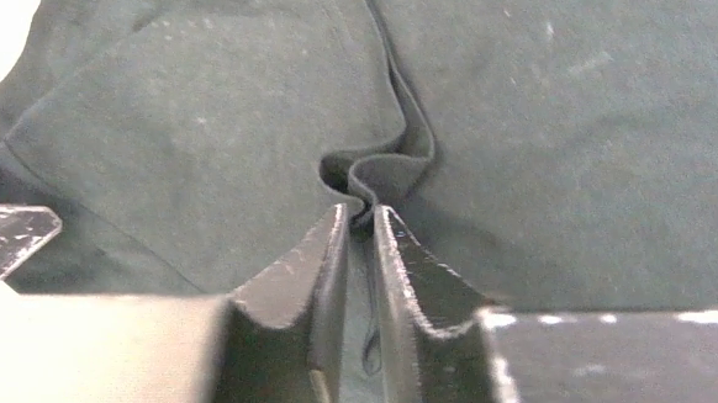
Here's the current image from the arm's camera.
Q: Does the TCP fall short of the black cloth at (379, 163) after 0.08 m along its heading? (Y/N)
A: N.
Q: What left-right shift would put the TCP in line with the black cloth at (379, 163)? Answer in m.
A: Right by 0.007 m.
